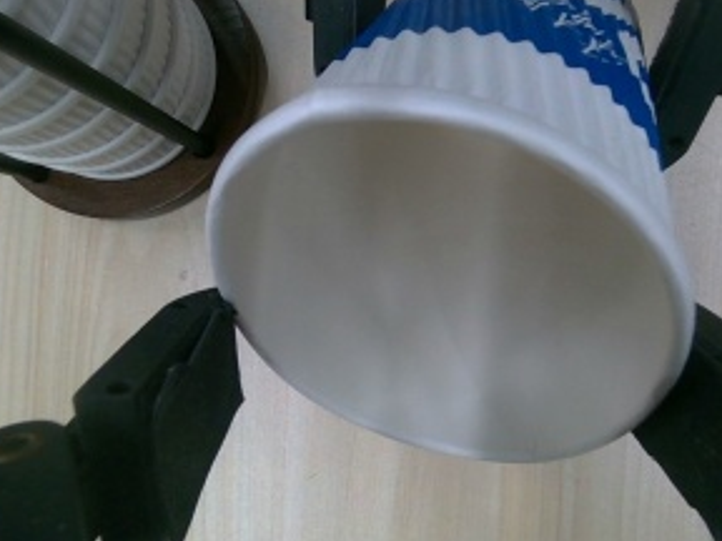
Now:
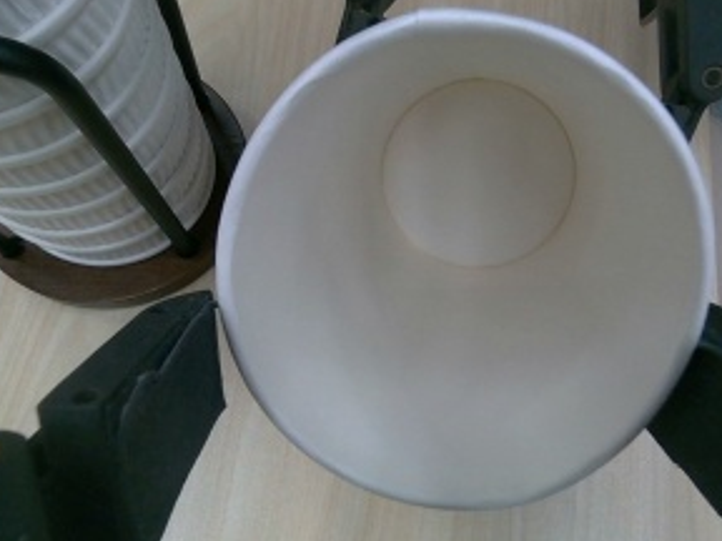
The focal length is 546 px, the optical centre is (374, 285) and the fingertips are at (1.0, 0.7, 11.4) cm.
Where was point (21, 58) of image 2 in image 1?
out of view
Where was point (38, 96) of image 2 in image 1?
out of view
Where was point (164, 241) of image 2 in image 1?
[176, 146]
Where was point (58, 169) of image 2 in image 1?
[34, 103]
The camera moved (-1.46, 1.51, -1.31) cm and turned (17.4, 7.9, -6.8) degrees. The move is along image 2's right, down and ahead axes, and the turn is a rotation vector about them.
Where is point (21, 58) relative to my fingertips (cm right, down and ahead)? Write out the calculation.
Match in image 1: out of view, so can't triangulate
Depth by eye ≈ 10.0 cm
Right of the camera = (x - centre x) × depth / focal length = (21 - 374) × 10.0 / 546 = -6.5 cm
Down from the camera = (y - centre y) × depth / focal length = (58 - 285) × 10.0 / 546 = -4.2 cm
From the fingertips = (right, down, depth) - fingertips = (-6.5, -4.2, 10.0) - (1.0, 0.7, 11.4) = (-7.5, -4.9, -1.4) cm
Between the fingers? no
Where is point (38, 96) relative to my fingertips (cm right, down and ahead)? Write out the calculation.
Match in image 1: out of view, so can't triangulate
Depth by eye ≈ 11.6 cm
Right of the camera = (x - centre x) × depth / focal length = (38 - 374) × 11.6 / 546 = -7.1 cm
Down from the camera = (y - centre y) × depth / focal length = (96 - 285) × 11.6 / 546 = -4.0 cm
From the fingertips = (right, down, depth) - fingertips = (-7.1, -4.0, 11.6) - (1.0, 0.7, 11.4) = (-8.1, -4.7, 0.2) cm
Between the fingers? no
